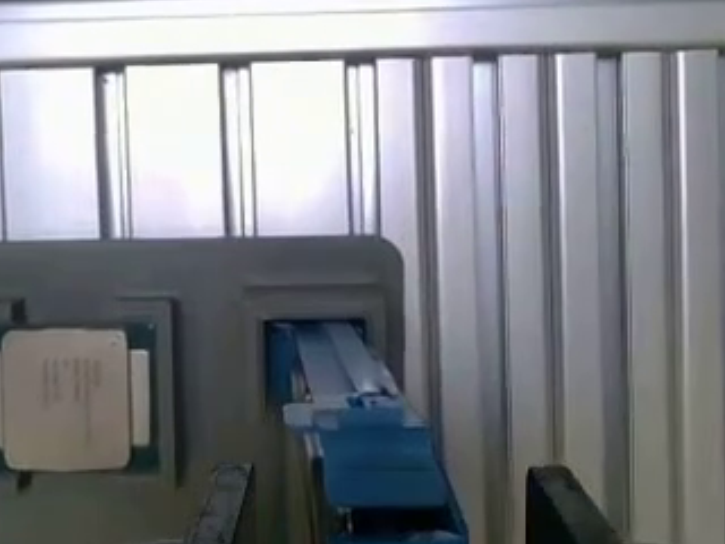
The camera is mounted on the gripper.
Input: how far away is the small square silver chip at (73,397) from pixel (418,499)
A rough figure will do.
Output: ~6 in
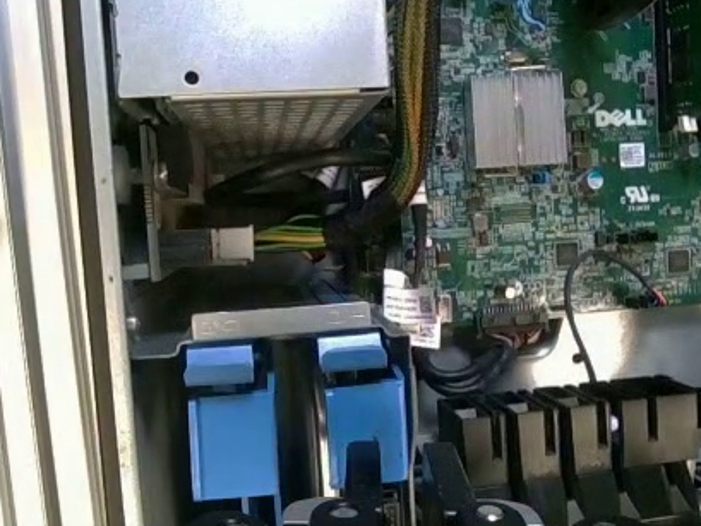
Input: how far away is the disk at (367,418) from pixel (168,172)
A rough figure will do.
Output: ~3 in
